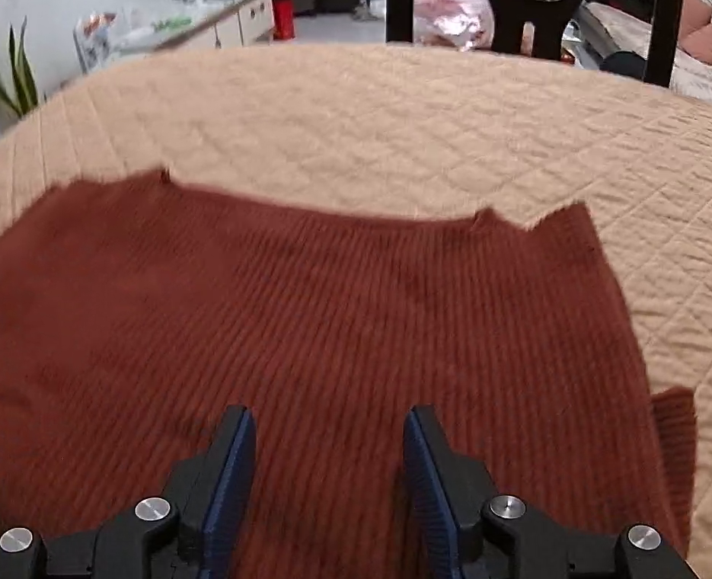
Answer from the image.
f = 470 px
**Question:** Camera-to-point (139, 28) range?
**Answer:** 171.9cm

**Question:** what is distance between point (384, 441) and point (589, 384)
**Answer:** 6.7cm

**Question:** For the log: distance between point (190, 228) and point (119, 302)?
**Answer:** 6.0cm

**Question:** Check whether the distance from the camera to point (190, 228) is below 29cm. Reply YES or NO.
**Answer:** YES

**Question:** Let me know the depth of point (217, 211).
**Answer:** 23.3cm

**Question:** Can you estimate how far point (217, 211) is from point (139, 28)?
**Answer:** 207.6cm

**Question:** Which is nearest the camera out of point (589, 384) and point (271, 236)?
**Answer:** Point (589, 384)

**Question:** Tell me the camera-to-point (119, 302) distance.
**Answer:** 17.7cm

